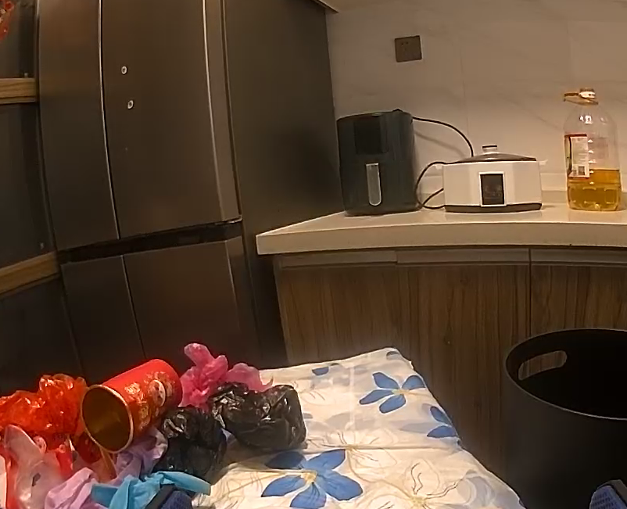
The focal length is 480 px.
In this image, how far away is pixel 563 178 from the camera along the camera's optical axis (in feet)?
4.479

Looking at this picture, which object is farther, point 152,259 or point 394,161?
point 394,161

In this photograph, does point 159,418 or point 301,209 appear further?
point 301,209

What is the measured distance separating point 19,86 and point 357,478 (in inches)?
62.62

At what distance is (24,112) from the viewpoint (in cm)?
139.1

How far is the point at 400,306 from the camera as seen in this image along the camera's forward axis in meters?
1.093

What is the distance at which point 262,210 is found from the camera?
124.4cm

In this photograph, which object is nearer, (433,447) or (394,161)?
(433,447)

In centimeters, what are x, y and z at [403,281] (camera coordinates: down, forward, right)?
(5.9, 108.1, 20.1)

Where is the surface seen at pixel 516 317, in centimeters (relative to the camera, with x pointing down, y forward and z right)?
(12.8, 97.7, 43.7)

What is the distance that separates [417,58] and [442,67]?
0.291 feet

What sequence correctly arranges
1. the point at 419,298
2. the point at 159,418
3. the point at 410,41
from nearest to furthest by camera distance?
1. the point at 159,418
2. the point at 419,298
3. the point at 410,41

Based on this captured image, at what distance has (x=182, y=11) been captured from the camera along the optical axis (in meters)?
1.046

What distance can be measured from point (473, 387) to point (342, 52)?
3.970 ft

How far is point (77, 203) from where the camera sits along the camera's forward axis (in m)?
1.318

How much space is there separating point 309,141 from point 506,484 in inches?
48.50

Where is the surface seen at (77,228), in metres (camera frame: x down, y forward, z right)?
(-0.107, 1.337, -0.707)

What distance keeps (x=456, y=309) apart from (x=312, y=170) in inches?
26.69

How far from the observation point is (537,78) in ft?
4.446

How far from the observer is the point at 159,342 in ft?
4.142

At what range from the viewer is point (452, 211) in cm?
127.8

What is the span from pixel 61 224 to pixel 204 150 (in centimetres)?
62.4

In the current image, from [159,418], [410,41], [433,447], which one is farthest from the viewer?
[410,41]
